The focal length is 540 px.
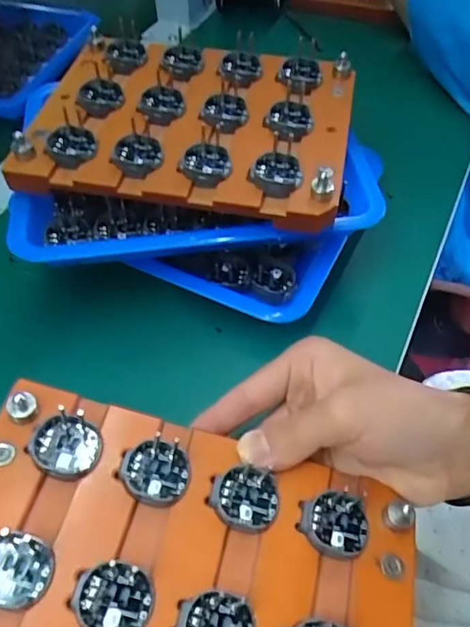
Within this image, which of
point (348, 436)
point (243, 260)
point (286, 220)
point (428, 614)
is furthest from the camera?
point (428, 614)

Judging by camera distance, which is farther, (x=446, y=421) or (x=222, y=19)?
(x=222, y=19)

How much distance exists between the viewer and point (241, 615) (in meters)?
0.209

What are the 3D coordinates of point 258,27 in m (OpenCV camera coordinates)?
(0.024, -0.292, 0.556)

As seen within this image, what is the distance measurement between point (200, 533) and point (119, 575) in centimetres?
3.5

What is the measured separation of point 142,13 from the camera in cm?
56.5

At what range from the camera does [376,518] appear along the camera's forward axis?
0.240 meters

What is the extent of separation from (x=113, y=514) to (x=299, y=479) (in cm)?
8.2

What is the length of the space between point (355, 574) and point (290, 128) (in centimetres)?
23.7

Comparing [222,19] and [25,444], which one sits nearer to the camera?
[25,444]

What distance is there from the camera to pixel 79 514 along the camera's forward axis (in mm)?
222

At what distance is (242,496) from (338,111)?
23.7 centimetres

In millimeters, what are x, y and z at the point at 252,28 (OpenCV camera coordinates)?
(18, -294, 562)

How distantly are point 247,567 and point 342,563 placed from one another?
1.58 inches

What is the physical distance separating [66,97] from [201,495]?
0.859 ft

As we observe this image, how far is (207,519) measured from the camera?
22.9cm

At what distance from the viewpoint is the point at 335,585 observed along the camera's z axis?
223 mm

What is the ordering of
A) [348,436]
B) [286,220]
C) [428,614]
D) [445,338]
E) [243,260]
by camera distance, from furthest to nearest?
[445,338] > [428,614] > [243,260] > [286,220] > [348,436]

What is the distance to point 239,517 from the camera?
229 mm

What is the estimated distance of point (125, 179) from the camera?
1.005ft

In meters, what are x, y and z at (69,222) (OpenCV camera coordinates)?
(-0.099, -0.055, 0.328)

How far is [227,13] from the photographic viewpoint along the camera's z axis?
55.4 centimetres
